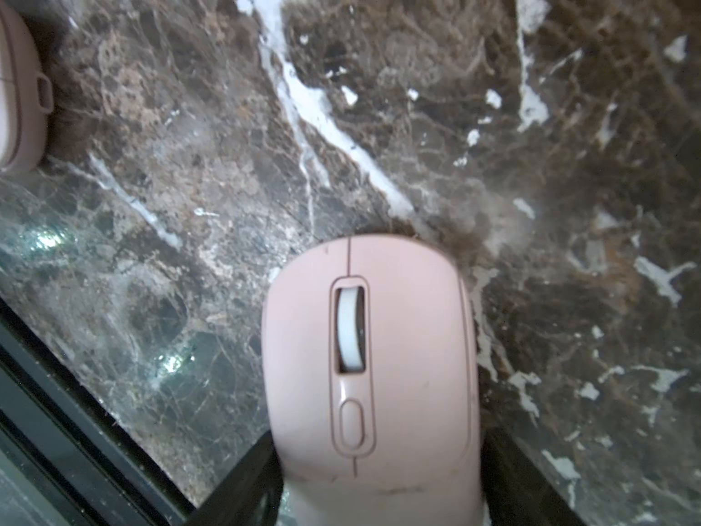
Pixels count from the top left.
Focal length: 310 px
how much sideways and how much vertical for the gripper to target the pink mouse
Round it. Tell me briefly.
The move is 0 centimetres to the left and 4 centimetres up.

